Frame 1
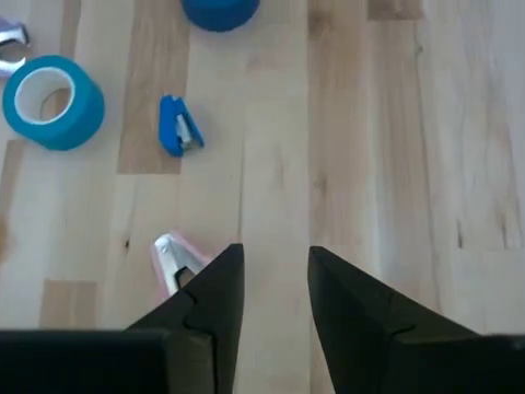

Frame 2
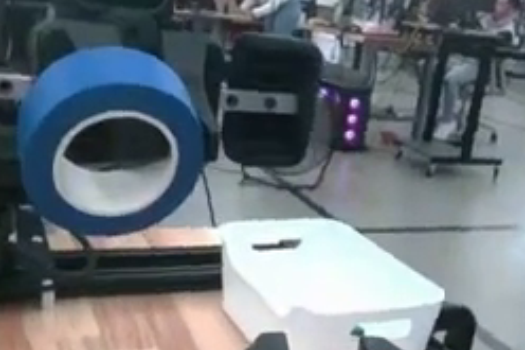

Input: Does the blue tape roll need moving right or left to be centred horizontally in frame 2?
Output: right
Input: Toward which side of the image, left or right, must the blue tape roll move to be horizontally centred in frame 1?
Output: right
